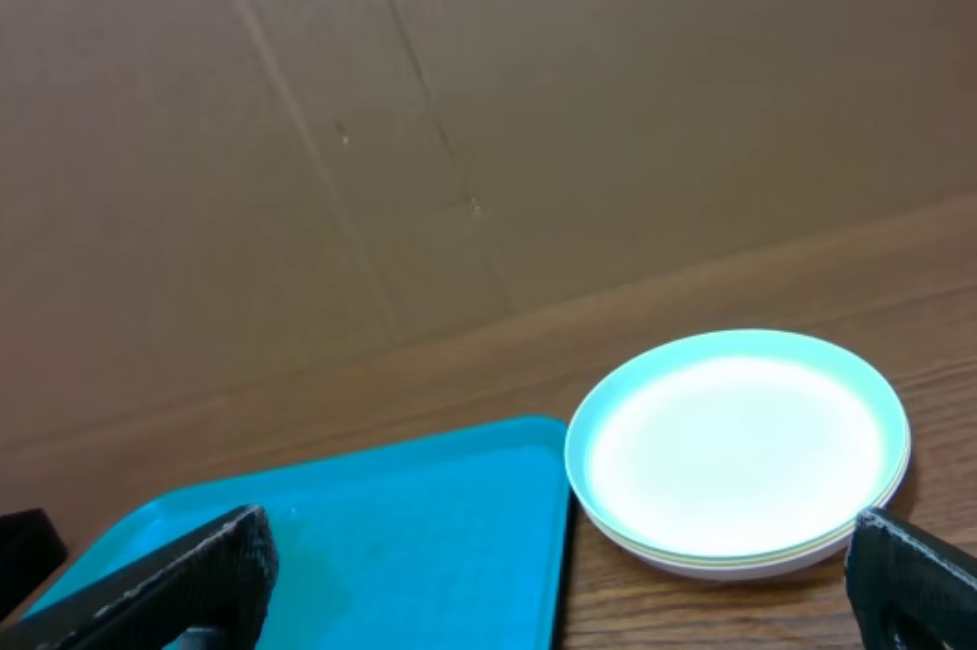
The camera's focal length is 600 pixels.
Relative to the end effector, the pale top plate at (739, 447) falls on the right.
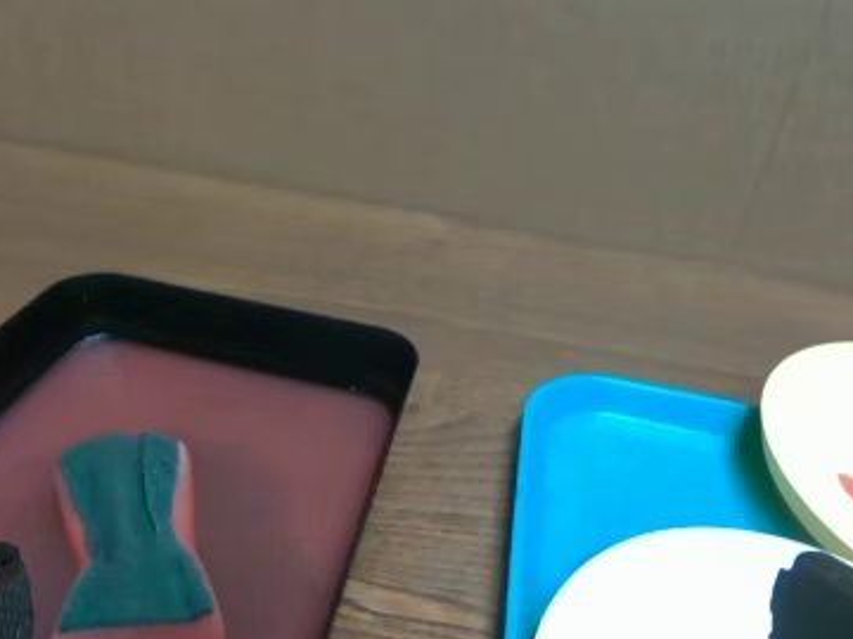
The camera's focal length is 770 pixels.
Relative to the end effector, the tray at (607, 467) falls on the right.
